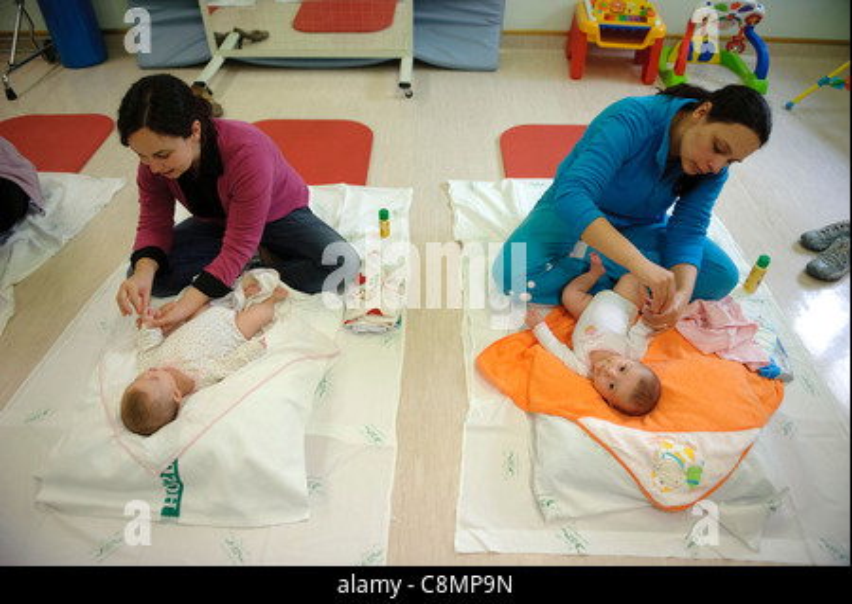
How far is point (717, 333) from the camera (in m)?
1.460
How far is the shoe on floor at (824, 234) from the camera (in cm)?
189.5
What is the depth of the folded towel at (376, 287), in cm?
158.3
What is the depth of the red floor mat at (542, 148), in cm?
239.5
